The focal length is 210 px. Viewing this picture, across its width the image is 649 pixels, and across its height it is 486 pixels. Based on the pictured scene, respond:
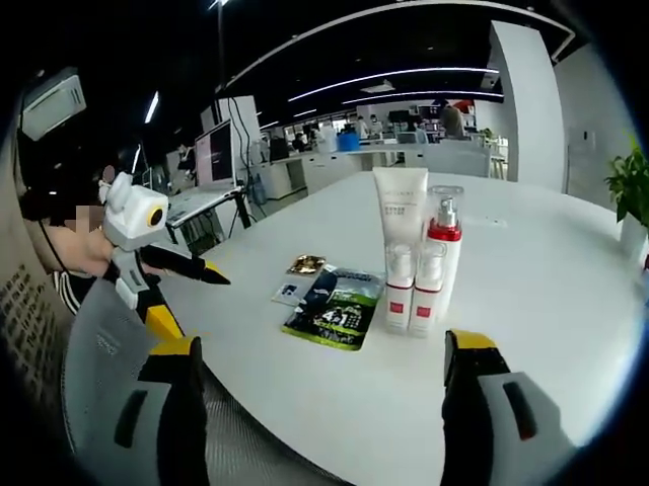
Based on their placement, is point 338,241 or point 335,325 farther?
point 338,241

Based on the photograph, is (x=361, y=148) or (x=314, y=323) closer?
(x=314, y=323)

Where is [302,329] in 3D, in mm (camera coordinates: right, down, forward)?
(-28, 119, 273)

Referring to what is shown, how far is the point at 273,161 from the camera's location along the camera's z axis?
341.7 centimetres

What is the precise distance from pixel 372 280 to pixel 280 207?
124.50 inches

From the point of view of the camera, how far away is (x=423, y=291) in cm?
18.8

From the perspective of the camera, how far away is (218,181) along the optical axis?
0.688m

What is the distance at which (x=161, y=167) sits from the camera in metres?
3.322

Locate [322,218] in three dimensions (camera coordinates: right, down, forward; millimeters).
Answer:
(0, -71, 634)

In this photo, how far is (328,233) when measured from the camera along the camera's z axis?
53.3 cm

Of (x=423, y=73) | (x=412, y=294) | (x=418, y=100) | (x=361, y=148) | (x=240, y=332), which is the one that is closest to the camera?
(x=412, y=294)

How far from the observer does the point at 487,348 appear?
6.4 centimetres

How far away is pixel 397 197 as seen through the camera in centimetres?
21.4

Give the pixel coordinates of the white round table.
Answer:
(548, 304)

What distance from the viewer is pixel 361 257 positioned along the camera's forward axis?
16.09 inches

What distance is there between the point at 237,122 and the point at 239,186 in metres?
4.257

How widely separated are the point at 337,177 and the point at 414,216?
8.893ft

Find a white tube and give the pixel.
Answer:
(399,215)

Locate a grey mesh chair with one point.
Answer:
(91, 354)

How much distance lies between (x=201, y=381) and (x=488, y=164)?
1276 mm

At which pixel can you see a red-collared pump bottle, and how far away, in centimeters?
[443,243], 19.1 centimeters
